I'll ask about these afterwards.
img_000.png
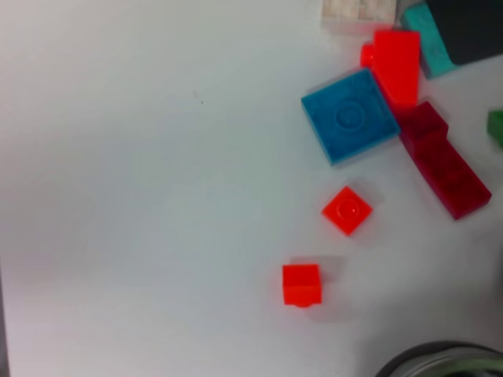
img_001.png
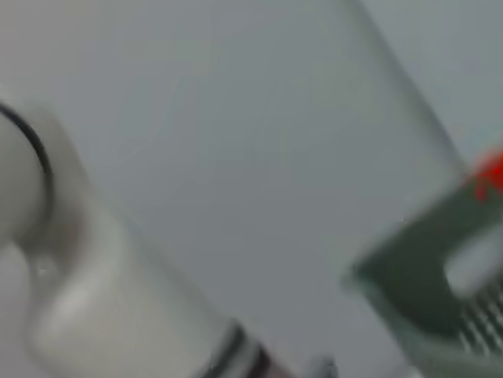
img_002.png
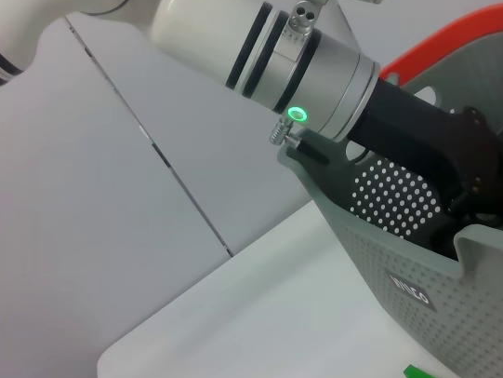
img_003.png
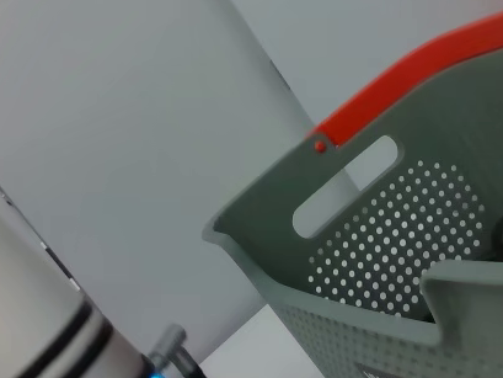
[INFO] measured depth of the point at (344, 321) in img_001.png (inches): 34
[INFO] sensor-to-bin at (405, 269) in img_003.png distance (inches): 23
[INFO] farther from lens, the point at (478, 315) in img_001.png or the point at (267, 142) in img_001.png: point at (267, 142) in img_001.png
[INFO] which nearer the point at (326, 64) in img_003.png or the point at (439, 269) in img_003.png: point at (439, 269) in img_003.png
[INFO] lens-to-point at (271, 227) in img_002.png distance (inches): 34
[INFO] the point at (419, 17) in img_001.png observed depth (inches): 33
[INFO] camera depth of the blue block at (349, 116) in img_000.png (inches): 8
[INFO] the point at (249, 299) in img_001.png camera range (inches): 33
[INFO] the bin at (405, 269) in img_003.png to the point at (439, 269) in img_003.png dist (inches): 13
